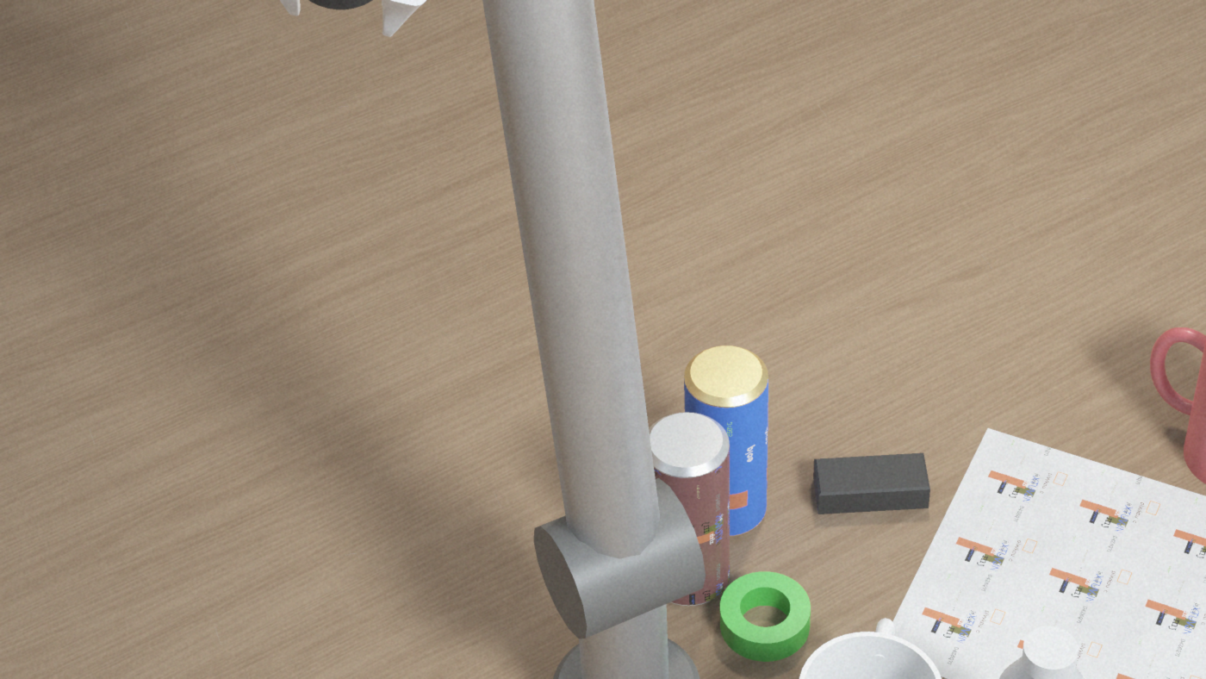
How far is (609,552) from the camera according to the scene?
1.296m

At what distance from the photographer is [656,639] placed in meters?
1.360

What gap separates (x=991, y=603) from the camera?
4.907ft

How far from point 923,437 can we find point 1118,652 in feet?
0.700

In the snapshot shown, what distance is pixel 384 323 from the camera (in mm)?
1697

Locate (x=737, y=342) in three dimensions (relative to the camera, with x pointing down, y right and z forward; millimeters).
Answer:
(2, 96, 1669)

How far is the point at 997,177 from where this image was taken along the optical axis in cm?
178.1

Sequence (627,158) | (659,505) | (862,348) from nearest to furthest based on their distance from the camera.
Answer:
(659,505) < (862,348) < (627,158)

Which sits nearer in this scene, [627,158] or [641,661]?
[641,661]

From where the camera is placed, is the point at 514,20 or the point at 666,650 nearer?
the point at 514,20

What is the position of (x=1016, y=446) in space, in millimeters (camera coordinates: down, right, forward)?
(73, 282, 1588)

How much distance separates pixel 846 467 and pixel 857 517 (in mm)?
34

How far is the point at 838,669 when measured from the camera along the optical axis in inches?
53.76

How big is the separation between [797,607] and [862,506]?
4.14 inches

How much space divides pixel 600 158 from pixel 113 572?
22.19 inches

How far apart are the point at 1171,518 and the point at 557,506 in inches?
15.99

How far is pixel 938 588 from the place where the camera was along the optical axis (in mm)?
1506

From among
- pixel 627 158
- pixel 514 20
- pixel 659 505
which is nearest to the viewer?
pixel 514 20

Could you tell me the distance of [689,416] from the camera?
143.9cm

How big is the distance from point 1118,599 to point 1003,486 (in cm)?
11.6

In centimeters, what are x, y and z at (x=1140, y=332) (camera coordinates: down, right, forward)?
(-0.5, 38.2, 166.0)

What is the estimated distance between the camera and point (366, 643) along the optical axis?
149.4cm

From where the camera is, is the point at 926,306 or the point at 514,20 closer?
the point at 514,20
